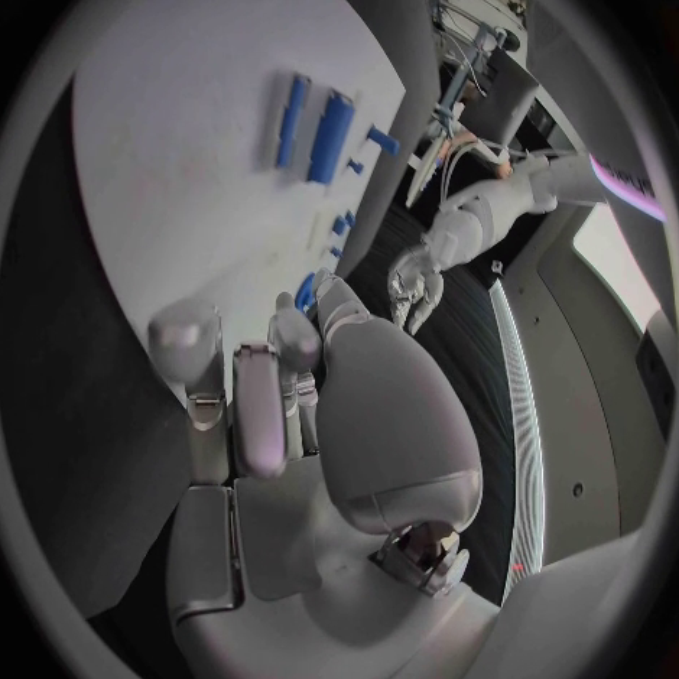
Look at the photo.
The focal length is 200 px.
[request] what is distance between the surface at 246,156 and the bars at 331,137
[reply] 6.8 cm
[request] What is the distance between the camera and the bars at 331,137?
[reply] 12.2 cm
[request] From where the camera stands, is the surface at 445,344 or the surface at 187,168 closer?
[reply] the surface at 187,168
